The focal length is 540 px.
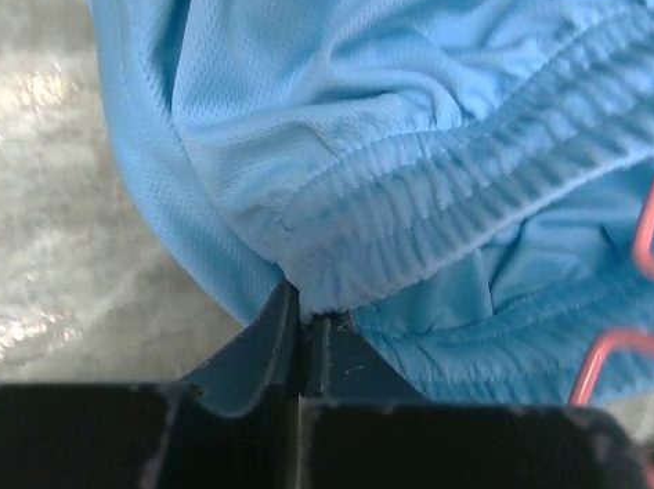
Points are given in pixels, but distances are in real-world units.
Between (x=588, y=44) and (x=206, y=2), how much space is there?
113 mm

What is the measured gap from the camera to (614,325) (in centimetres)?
17.0

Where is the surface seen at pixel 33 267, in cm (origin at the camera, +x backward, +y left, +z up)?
(-15.4, 8.3, -0.6)

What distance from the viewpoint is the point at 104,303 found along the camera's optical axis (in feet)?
0.532

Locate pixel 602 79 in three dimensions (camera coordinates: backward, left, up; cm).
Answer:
(-15.4, -8.0, 4.8)

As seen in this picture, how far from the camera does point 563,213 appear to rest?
0.177m

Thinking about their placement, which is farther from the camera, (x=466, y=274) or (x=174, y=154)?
(x=466, y=274)

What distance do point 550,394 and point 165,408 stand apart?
0.492 feet

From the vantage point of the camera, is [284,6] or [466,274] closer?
[284,6]

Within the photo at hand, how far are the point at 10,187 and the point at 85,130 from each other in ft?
0.084

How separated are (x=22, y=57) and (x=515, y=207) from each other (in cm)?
14.0

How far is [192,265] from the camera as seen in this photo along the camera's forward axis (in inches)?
5.98

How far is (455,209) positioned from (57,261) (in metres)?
0.113

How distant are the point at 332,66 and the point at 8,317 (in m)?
0.115

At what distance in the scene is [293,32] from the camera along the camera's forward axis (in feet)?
0.479

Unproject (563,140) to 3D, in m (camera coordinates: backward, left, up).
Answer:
(-0.149, -0.066, 0.029)

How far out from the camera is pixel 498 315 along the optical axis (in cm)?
17.6

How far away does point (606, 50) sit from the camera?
6.24 inches

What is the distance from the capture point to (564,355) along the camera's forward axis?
0.166 meters

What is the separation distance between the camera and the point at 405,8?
15.2 centimetres

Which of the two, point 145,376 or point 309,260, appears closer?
point 309,260
